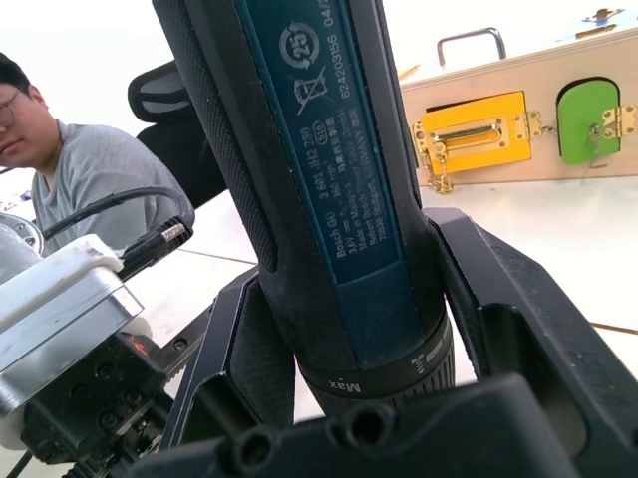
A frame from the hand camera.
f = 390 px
**The spot at pixel (x=66, y=319) vs the spot at pixel (x=500, y=118), which is nearer the lens?
Options: the spot at pixel (x=500, y=118) | the spot at pixel (x=66, y=319)**
the spot at pixel (x=66, y=319)

**Does the camera see the spot at pixel (x=500, y=125) at a greater distance than the spot at pixel (x=386, y=246)?
Options: Yes | No**
Yes

**What is the distance between the camera and the spot at pixel (x=559, y=130)?
Options: 0.333 m | 0.507 m**
0.333 m

